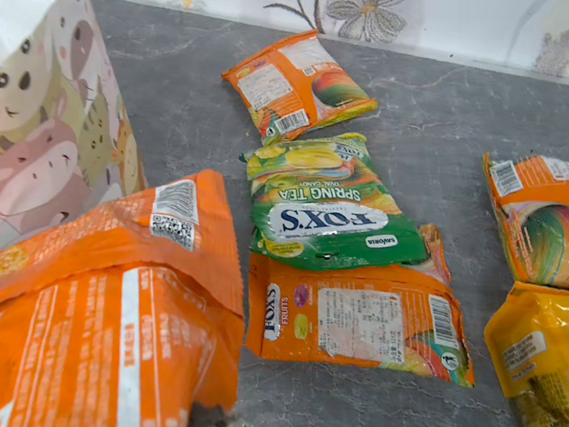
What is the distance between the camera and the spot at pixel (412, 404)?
0.344 metres

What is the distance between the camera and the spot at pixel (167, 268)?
0.104 metres

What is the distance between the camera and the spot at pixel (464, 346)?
0.342 metres

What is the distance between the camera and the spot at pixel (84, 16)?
0.189 metres

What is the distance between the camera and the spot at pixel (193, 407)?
0.088 metres

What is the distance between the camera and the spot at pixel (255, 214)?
0.377 metres

